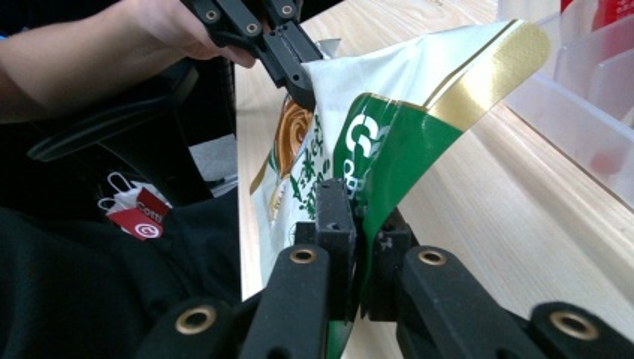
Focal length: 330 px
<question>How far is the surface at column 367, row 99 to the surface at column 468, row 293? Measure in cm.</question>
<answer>5.4 centimetres</answer>
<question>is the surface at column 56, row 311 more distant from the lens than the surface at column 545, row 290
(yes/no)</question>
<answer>yes</answer>
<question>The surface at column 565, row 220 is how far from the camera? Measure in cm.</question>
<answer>16.4 centimetres</answer>
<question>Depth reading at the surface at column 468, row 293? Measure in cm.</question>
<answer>5.8 centimetres</answer>
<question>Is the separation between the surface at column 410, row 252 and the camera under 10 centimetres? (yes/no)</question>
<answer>yes</answer>
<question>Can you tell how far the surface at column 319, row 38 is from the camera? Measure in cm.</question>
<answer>42.9 centimetres</answer>
